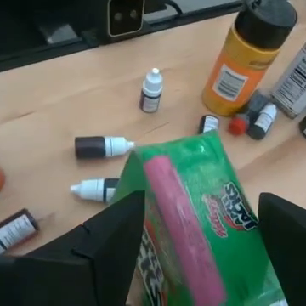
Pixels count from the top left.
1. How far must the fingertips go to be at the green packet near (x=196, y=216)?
0.012 m.
